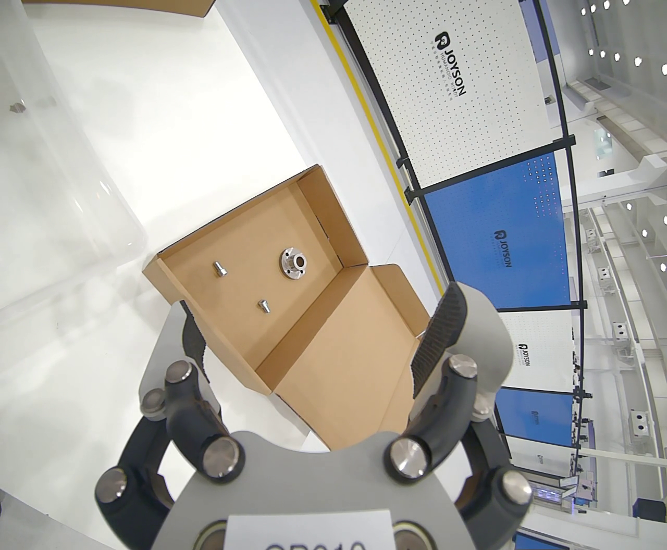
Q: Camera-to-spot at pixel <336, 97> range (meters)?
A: 1.463
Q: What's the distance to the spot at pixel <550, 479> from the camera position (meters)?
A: 2.803
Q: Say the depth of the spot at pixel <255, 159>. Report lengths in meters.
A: 0.403
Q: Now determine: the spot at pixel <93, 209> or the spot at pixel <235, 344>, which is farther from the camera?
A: spot at pixel <235, 344>
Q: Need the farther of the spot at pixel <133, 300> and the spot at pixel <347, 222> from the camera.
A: spot at pixel <347, 222>
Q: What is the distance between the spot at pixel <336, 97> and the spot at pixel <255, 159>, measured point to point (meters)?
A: 1.379
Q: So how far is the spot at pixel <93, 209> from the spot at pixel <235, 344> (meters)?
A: 0.230
